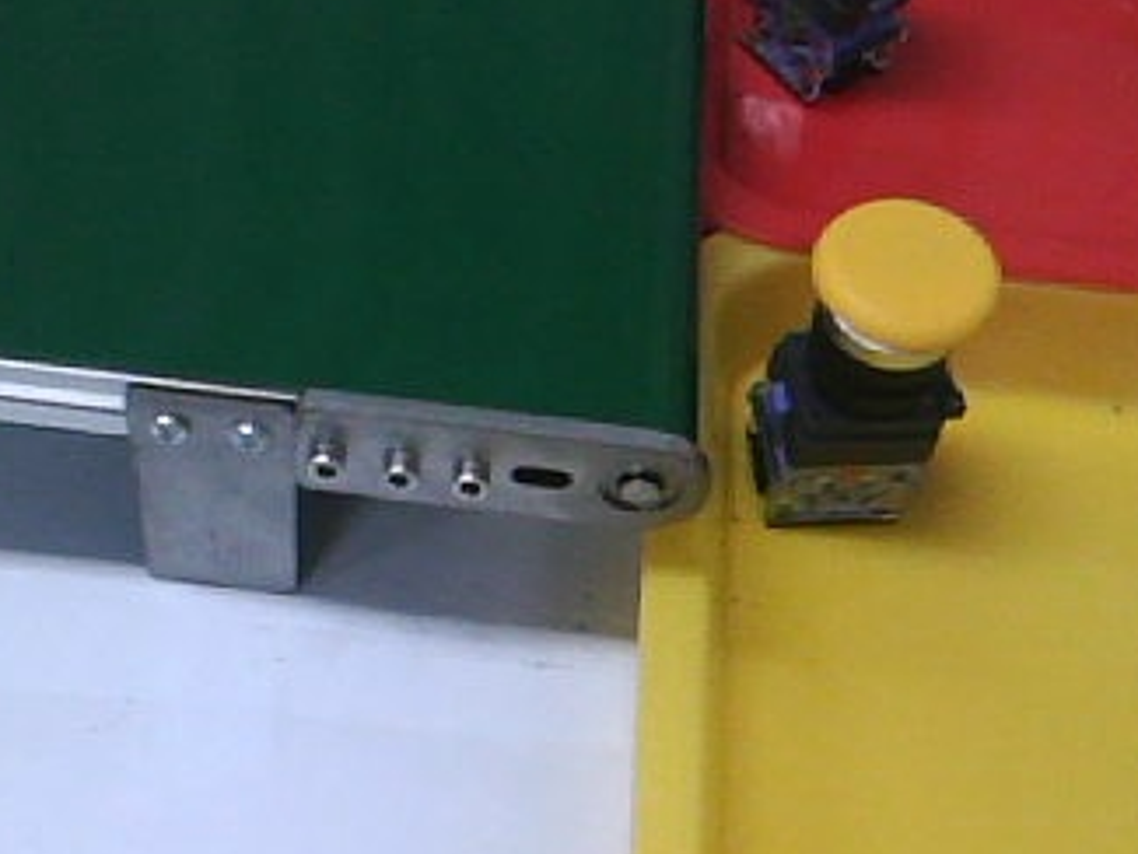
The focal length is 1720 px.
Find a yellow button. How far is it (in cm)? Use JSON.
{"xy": [908, 271], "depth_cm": 34.7}
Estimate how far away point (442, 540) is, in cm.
39.9
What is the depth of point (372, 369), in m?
0.33
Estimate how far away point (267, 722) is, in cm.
37.1
